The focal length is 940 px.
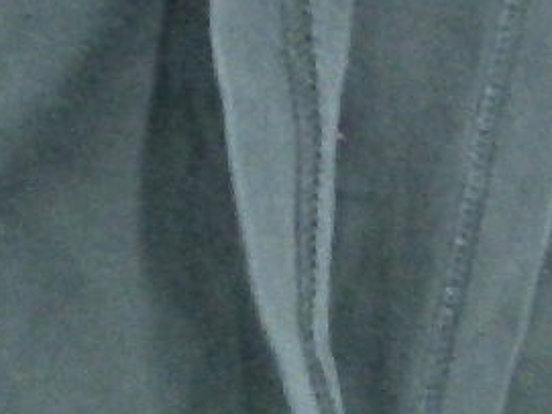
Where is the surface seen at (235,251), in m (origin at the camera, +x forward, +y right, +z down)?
(0.186, -0.008, 0.009)

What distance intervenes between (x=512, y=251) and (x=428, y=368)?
1.15 inches

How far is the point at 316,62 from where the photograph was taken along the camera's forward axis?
182 millimetres

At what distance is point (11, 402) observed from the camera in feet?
0.59

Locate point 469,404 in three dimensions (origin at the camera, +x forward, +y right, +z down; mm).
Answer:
(195, 40, 41)

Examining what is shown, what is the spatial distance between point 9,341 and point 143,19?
0.07 metres

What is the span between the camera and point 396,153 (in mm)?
190

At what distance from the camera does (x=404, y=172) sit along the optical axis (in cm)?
19.1

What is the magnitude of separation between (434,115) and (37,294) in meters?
0.09

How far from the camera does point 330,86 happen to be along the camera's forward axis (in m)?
0.18

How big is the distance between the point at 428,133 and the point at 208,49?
0.155ft

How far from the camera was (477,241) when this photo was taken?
0.625ft

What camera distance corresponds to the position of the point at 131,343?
0.18m

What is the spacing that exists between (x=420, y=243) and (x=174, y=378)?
0.06 metres

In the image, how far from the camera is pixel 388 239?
19.2cm

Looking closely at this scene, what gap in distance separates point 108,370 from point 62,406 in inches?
0.43

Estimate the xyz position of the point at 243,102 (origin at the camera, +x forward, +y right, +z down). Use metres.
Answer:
(0.180, -0.006, -0.020)

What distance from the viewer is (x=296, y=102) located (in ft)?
0.60
